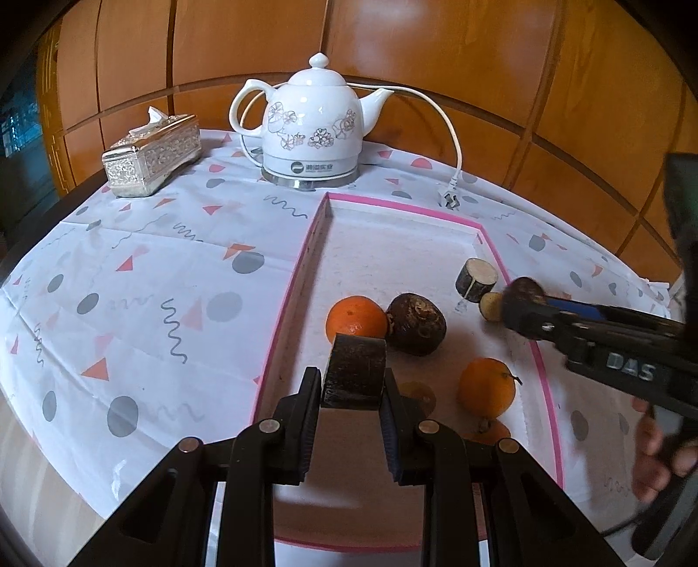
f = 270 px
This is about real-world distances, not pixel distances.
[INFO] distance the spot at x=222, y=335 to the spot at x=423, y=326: 143 mm
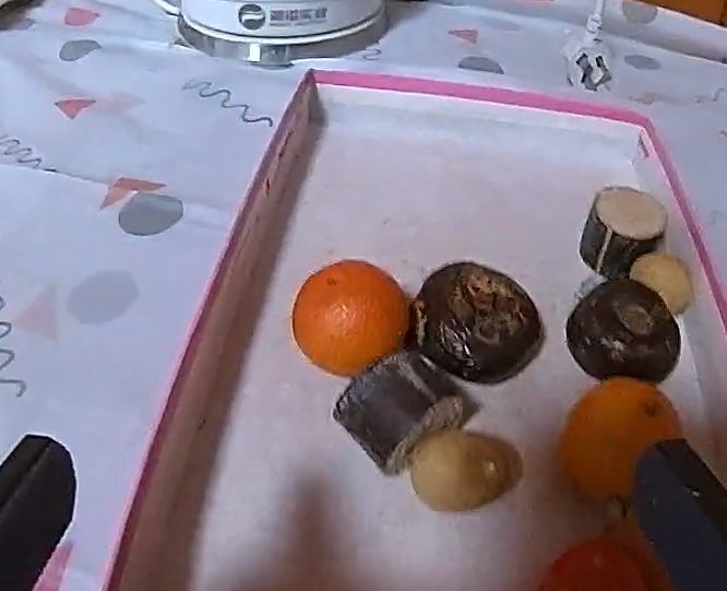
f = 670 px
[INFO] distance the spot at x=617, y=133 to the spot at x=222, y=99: 223 mm
